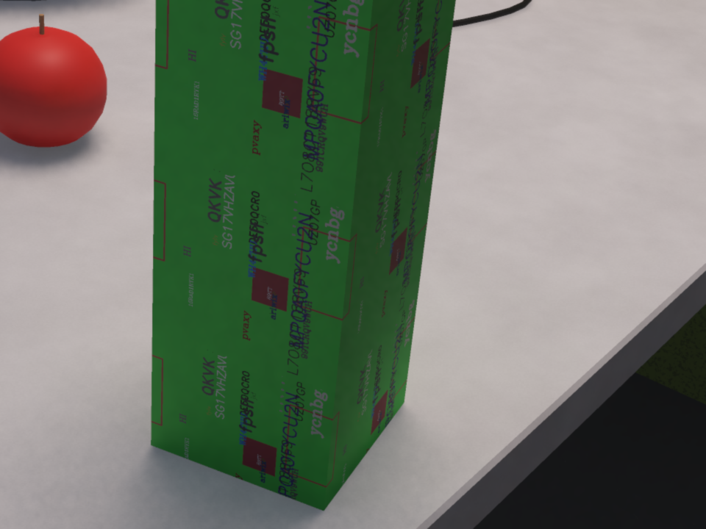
### What distance is the spot at pixel (332, 460) from the camera at?
Depth: 0.517 m.

### What distance is the spot at pixel (384, 268) from the camera at?
Depth: 0.507 m.

### What distance is the spot at pixel (238, 292) from the camera at?
Depth: 0.495 m.

### What distance is the spot at pixel (404, 342) from the camera at?
Depth: 0.559 m.

### What distance is the spot at pixel (617, 207) from the camera at?
Depth: 0.740 m.

